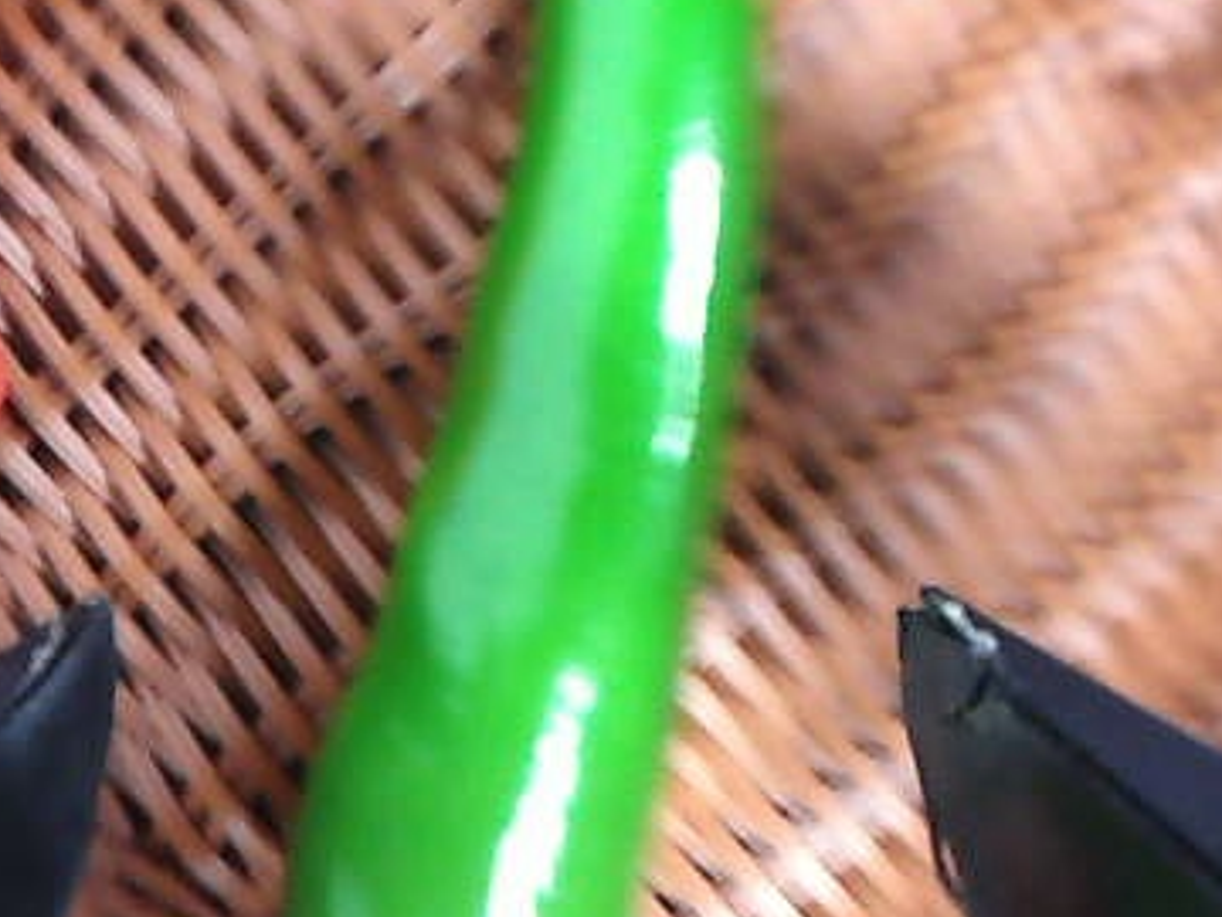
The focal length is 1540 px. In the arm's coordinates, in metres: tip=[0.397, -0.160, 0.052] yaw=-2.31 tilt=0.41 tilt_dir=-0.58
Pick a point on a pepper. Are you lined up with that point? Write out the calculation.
Pepper: at (558, 402)
Spot straight below the gripper: (518, 637)
Error right in the image ≈ 0.004 m
Error up in the image ≈ 0.021 m
Image right, in the arm's axes = (cos(yaw), sin(yaw)) = (cos(-2.31), sin(-2.31)) = (-0.674, -0.739)
Image up, in the arm's axes = (-sin(yaw), cos(yaw)) = (0.739, -0.674)
Move = error right · image right + error up · image up = 0.004 · (-0.674, -0.739) + 0.021 · (0.739, -0.674) = (0.013, -0.017) m
New position = tip + move = (0.397, -0.160) + (0.013, -0.017) = (0.410, -0.177) m
Length of the move = √(0.013² + (-0.017)²) = 0.021 m
Lined up (within 0.02 m)? 0.021 ≥ 0.02, so no
